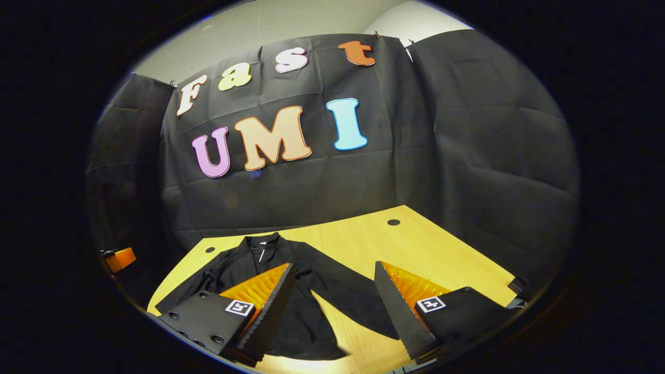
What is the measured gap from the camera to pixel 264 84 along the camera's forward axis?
66.5 centimetres

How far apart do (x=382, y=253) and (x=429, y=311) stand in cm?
43.0

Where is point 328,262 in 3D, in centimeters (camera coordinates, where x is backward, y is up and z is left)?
(-46.5, -19.2, 0.1)

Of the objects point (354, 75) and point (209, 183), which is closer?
point (354, 75)

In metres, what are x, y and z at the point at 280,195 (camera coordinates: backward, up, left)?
(-0.844, 0.048, 0.244)

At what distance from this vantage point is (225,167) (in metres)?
0.798

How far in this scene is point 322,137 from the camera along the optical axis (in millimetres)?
765

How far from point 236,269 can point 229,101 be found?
0.959m

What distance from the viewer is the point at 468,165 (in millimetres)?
631

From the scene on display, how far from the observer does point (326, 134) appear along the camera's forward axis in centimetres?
76.0

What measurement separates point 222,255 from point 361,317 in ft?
1.743

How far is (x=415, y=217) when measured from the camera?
0.632m

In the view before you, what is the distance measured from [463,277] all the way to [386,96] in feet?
2.966

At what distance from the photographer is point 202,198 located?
2.751 ft

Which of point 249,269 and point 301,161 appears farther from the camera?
point 301,161

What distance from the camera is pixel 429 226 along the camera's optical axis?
53.9 centimetres

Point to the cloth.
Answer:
[493, 156]

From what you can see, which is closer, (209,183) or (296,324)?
(296,324)
